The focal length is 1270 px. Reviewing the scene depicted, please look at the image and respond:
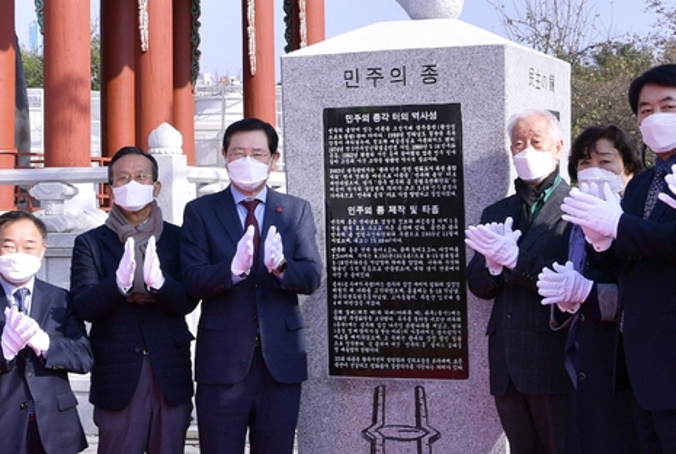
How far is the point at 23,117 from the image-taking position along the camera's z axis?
48.0ft

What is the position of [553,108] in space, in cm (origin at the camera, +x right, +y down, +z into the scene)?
(90, -49, 531)

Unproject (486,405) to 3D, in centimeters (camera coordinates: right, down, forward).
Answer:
(57, 68, 488)

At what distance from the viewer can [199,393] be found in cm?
471

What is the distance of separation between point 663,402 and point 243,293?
157 cm

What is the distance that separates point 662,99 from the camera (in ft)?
13.4

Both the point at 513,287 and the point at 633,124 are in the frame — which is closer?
the point at 513,287

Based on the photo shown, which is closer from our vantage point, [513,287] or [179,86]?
[513,287]

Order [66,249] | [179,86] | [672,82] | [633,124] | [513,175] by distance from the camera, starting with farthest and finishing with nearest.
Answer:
1. [633,124]
2. [179,86]
3. [66,249]
4. [513,175]
5. [672,82]

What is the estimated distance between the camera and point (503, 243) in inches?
172

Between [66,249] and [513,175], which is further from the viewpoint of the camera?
[66,249]

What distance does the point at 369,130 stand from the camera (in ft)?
16.5

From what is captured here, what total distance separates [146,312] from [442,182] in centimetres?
124

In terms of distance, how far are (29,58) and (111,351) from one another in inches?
1592

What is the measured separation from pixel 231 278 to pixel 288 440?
69cm

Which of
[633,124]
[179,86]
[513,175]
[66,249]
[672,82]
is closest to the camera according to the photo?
[672,82]

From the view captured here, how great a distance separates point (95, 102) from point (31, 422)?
2307 centimetres

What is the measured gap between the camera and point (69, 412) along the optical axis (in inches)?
172

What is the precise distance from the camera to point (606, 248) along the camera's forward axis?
4.10 meters

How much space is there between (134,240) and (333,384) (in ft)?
3.44

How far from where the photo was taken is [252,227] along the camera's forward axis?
4.69 metres

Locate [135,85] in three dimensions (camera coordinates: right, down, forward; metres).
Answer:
(-2.29, -1.61, 14.37)

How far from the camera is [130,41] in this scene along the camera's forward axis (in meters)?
14.4
